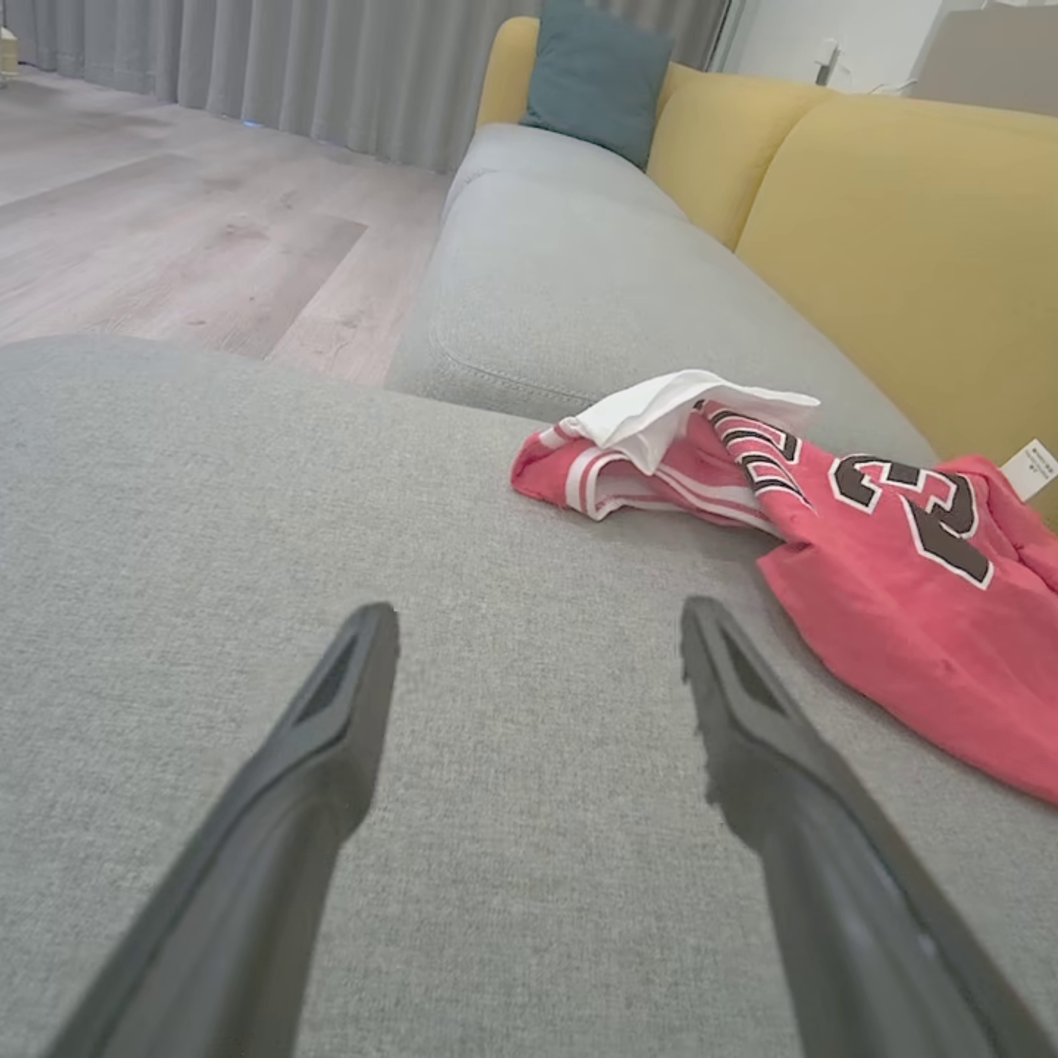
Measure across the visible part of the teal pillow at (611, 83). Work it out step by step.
Actual size ~ 43.5 cm
Opposite edges: (533, 67), (658, 94)
Size in pixels = sqrt((658 - 533)**2 + (94 - 67)**2) = 128 px
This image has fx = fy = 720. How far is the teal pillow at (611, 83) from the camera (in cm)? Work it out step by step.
Depth = focal length * actual size / size in pixels = 720 * 43.5 / 128 = 244.7 cm
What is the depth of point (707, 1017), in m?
0.182
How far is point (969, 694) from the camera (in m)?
0.266
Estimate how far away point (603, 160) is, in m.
2.081
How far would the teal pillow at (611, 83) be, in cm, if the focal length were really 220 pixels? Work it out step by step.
Depth = focal length * actual size / size in pixels = 220 * 43.5 / 128 = 74.8 cm
